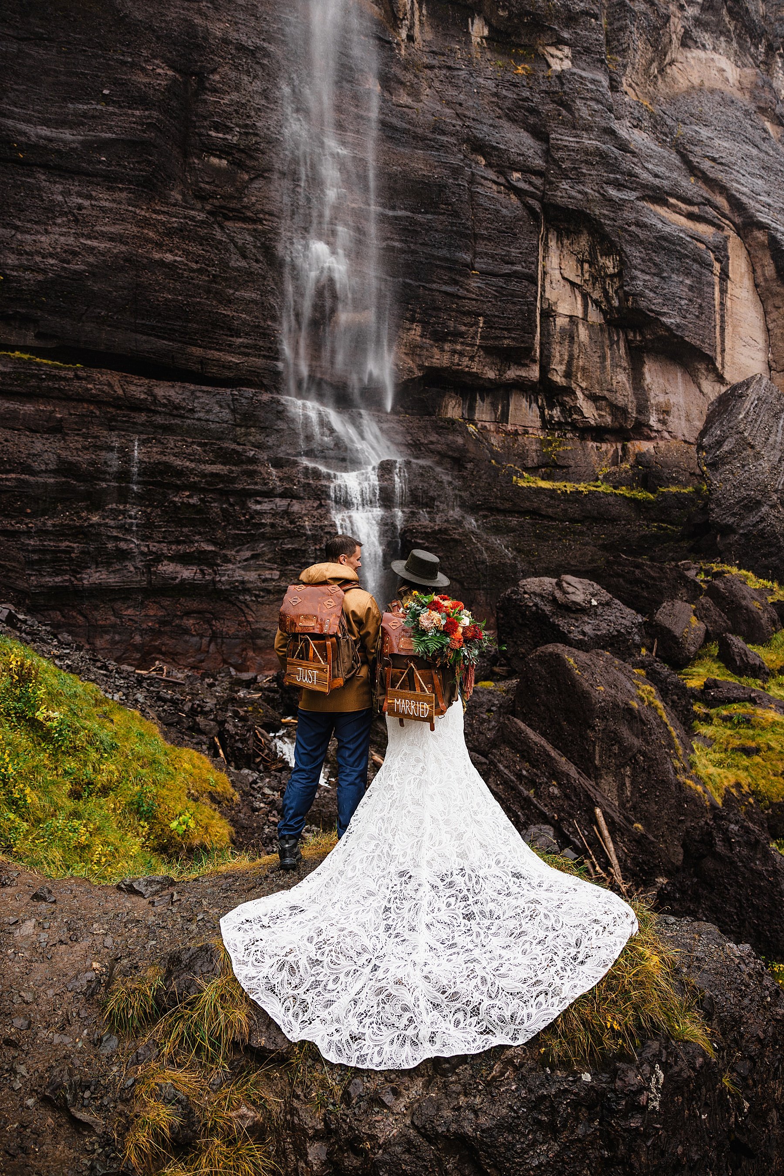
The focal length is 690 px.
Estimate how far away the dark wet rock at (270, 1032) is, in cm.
376.8
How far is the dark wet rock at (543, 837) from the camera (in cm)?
702.0
